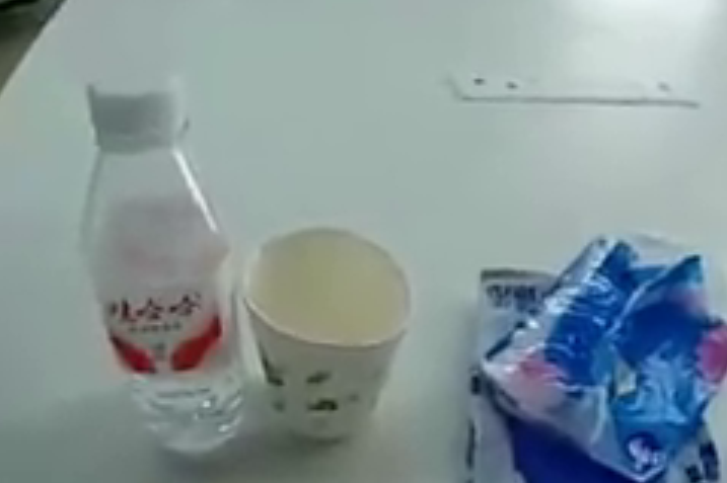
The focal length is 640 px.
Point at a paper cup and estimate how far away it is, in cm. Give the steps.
Position in the image: (326, 299)
Endpoints: (326, 229), (326, 438)
Size in pixels = 438 - 229 = 209 px
True size ~ 9.5 cm
Depth = focal length * true size / size in pixels = 640 * 9.5 / 209 = 29.1 cm
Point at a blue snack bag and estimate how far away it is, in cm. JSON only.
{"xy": [612, 369], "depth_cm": 30.4}
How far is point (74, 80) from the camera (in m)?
0.556
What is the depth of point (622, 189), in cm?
49.8
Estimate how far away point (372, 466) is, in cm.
28.4
